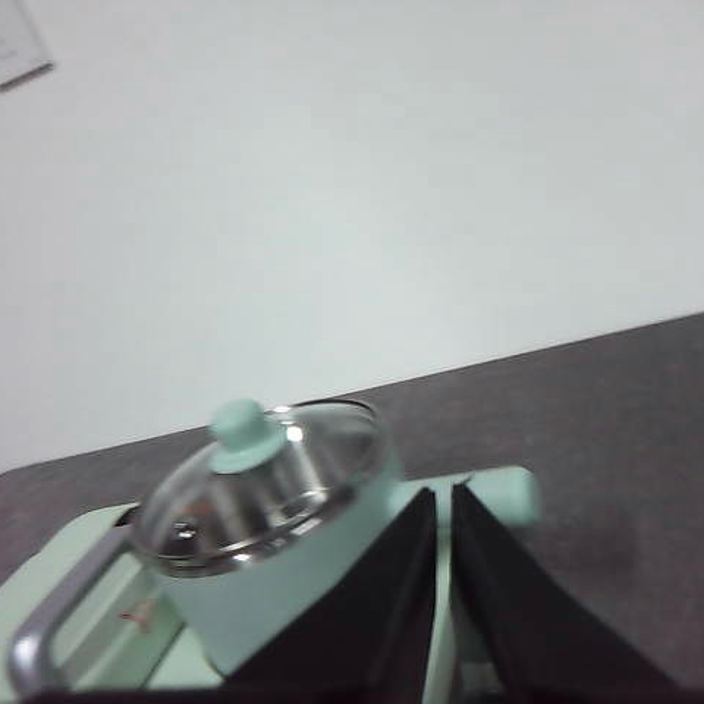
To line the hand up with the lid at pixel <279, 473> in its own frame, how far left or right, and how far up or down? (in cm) left: 9.5; down: 13.7
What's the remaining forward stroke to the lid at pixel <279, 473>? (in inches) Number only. 9.2
